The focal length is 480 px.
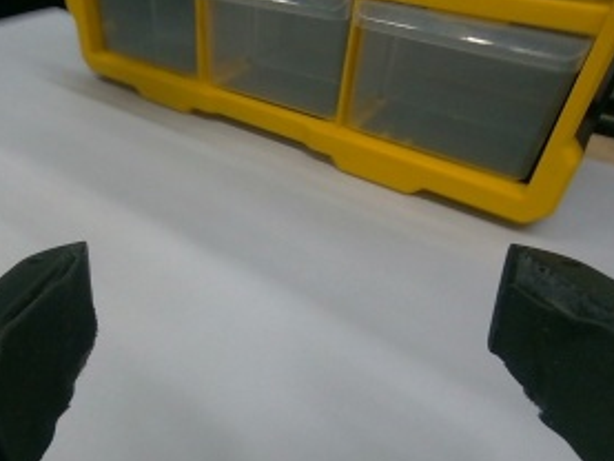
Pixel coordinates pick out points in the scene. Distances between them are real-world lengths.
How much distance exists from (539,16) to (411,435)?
202 mm

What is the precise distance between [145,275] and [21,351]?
18.3 cm

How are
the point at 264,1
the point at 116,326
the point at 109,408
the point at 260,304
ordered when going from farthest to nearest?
the point at 264,1 → the point at 260,304 → the point at 116,326 → the point at 109,408

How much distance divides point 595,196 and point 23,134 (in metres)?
0.407

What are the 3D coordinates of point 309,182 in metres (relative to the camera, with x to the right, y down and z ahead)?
(0.000, -0.032, 0.325)

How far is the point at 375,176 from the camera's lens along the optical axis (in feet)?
1.075

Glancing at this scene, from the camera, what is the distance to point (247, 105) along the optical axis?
1.170ft

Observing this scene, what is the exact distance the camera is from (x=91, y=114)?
37.7cm

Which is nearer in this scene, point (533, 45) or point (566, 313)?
point (566, 313)

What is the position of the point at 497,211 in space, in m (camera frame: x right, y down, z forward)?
(0.110, -0.011, 0.298)

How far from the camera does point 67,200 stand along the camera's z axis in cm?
28.4

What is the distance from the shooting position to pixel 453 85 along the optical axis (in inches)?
11.17

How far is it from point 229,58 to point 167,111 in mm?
73

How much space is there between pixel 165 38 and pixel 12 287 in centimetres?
35.2

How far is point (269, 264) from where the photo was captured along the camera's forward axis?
259 mm

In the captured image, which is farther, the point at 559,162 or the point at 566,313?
the point at 559,162

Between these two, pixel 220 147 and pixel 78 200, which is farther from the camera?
pixel 220 147

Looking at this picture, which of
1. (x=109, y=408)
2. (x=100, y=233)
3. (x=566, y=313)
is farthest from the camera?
(x=100, y=233)

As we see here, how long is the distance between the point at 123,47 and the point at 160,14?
2.36 inches

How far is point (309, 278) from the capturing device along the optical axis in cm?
25.4

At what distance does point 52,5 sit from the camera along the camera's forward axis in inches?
24.96

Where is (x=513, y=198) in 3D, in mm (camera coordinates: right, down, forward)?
(115, -18, 290)

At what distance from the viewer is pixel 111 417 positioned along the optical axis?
0.586 feet
